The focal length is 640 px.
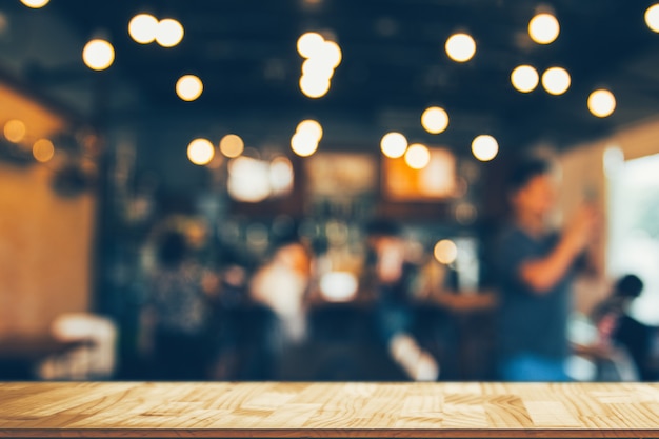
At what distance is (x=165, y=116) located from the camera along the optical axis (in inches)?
374

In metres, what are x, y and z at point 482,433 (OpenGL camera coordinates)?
(0.36, -0.50, -1.50)

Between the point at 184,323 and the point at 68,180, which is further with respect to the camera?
the point at 68,180

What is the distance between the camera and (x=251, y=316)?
4.96 metres

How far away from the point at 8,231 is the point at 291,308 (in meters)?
2.25

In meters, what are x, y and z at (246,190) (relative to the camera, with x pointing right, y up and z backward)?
(-1.04, 0.37, -8.09)

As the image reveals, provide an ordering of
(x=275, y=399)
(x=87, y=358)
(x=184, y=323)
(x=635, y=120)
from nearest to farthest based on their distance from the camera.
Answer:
(x=275, y=399) → (x=184, y=323) → (x=87, y=358) → (x=635, y=120)

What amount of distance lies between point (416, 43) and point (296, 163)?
2260 millimetres

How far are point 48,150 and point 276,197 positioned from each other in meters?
3.10

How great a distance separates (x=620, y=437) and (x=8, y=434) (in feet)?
4.70

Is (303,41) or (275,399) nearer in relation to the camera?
(275,399)

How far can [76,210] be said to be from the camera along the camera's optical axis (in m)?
6.55

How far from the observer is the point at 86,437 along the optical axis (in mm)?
1518

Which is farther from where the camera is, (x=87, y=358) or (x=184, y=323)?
(x=87, y=358)

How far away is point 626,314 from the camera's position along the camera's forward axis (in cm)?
390

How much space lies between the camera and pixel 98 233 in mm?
7098

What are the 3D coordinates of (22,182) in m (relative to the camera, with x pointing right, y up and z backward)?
(-2.46, 0.30, -5.15)

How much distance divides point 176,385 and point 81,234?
5.16 meters

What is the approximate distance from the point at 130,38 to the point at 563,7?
4125 mm

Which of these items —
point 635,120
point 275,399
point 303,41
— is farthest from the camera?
point 635,120

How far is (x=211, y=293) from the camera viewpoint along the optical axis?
743 cm

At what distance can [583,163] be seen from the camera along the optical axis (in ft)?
29.8

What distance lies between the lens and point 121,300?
773cm
